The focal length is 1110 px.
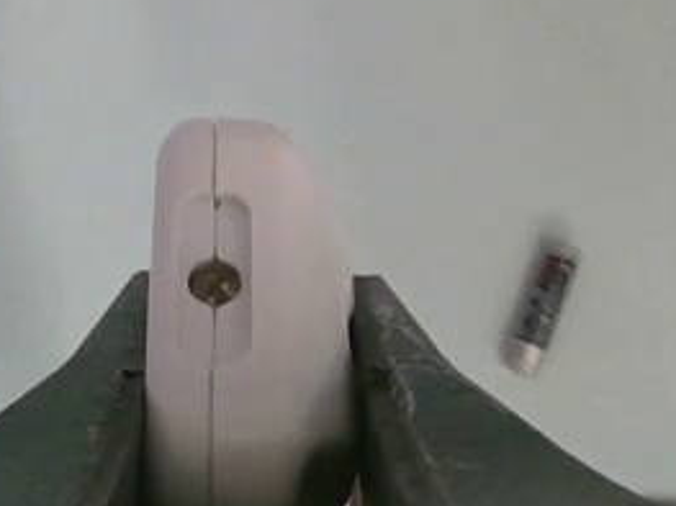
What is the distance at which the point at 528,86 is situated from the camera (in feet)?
1.165

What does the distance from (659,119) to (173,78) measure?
156 millimetres

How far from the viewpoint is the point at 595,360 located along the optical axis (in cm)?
35.6

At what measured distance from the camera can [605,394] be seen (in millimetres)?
357

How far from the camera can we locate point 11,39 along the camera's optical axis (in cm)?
34.4

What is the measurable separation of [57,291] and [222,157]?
0.819 ft

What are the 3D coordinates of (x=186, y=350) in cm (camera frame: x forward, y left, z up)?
(10.1, 1.4, -0.9)

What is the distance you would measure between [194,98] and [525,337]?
129 mm

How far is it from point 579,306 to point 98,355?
0.262 m

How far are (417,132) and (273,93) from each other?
0.047 metres

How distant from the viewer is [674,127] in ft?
1.174

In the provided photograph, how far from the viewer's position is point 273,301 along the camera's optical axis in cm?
10.4

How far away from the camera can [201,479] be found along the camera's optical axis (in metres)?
0.102

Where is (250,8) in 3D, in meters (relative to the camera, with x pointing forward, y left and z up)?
(0.349, 0.028, 0.079)

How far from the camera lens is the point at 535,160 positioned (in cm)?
35.5

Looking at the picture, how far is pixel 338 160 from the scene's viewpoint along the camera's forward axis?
0.350 meters

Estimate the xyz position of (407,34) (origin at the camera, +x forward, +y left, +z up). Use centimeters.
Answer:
(35.3, -2.2, 7.0)
